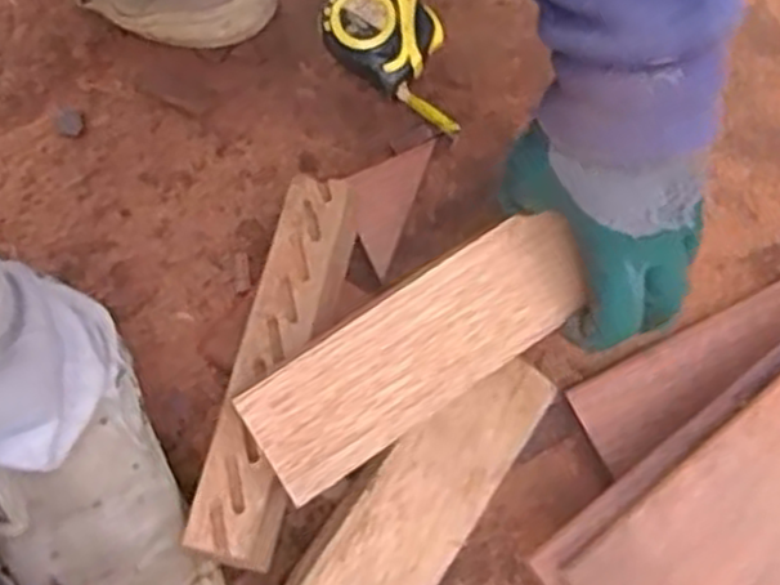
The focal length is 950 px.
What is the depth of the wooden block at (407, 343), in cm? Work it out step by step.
Edges: (262, 457), (570, 244)
True size ≈ 19.0 cm
Apparent size = √((570 - 262)² + (457 - 244)²) = 374 px
Depth = focal length · true size / apparent size = 950 · 19.0 / 374 = 48.3 cm
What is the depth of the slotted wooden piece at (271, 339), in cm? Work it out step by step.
Edges: (328, 181), (223, 566)
True size ≈ 22.0 cm
Apparent size = √((328 - 223)² + (566 - 181)²) = 399 px
Depth = focal length · true size / apparent size = 950 · 22.0 / 399 = 52.4 cm
